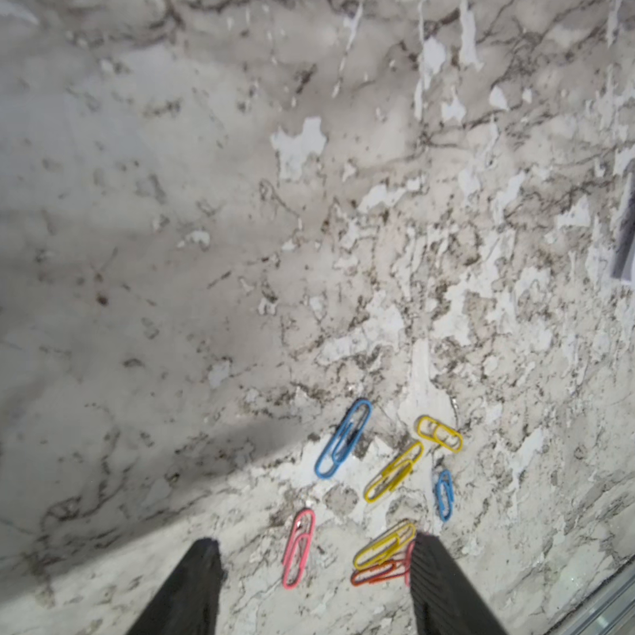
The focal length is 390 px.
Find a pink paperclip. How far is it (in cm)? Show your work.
Location: (300, 536)
Edge pixels: (287, 589), (309, 508)
Apparent span = sqrt((309 - 287)^2 + (589 - 508)^2) = 84 px
True span: about 2.8 cm
Depth = focal length * true span / apparent span = 390 * 2.8 / 84 = 13.0 cm
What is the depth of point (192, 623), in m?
0.07
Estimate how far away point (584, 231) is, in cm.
15.8
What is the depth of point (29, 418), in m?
0.08
